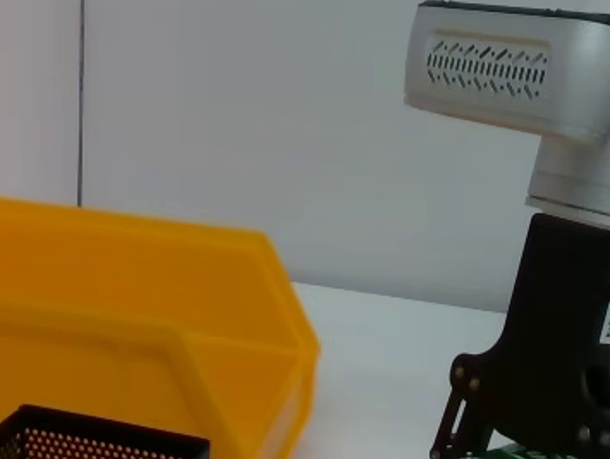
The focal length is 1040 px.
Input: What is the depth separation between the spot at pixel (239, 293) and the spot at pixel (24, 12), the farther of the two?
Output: About 20.1 centimetres.
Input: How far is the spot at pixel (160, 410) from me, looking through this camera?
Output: About 44.1 centimetres.
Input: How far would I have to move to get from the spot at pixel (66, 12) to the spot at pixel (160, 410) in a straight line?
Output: About 46.3 centimetres.
